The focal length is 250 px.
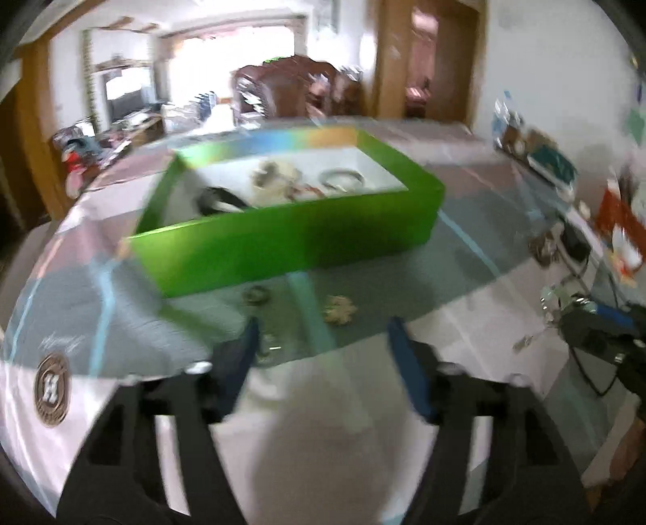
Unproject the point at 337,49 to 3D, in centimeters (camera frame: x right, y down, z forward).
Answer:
(19.9, -293.9, 262.8)

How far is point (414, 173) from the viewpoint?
0.822 ft

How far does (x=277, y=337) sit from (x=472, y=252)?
232 mm

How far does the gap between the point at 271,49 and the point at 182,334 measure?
5.958 m

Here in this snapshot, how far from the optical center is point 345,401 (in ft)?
0.461

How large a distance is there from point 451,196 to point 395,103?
6.941 ft

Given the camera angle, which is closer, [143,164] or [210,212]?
[210,212]

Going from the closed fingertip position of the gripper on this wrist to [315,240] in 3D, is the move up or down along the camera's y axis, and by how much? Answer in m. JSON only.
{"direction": "up", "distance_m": 0.047}

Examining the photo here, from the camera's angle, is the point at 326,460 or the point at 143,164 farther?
the point at 143,164

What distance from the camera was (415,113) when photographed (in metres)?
3.102

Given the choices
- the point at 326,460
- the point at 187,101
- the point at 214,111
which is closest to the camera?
the point at 326,460

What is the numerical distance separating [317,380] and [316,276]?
0.308 feet

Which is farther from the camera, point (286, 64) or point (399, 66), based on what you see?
point (399, 66)

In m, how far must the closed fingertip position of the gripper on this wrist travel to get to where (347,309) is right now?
0.068

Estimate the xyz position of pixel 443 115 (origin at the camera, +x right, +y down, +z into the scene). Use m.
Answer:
(1.574, -1.834, 2.585)

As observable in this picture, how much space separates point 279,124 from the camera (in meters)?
0.621

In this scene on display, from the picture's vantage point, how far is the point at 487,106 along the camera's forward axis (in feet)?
2.740

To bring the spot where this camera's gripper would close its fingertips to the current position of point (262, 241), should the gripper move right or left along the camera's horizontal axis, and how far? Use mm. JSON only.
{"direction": "left", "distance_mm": 45}

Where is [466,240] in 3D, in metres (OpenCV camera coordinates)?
(0.176, -0.019, 0.268)

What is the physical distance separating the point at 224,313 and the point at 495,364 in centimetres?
22.6

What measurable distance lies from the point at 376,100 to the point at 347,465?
242.2cm

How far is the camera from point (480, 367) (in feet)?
0.502

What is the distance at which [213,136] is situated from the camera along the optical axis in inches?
21.41

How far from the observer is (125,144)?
2.345 m

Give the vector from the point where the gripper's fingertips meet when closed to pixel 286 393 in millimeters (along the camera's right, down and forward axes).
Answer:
(-24, 54, 13)

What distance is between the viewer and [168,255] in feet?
0.524

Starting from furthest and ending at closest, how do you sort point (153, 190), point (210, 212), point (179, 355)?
point (210, 212), point (153, 190), point (179, 355)
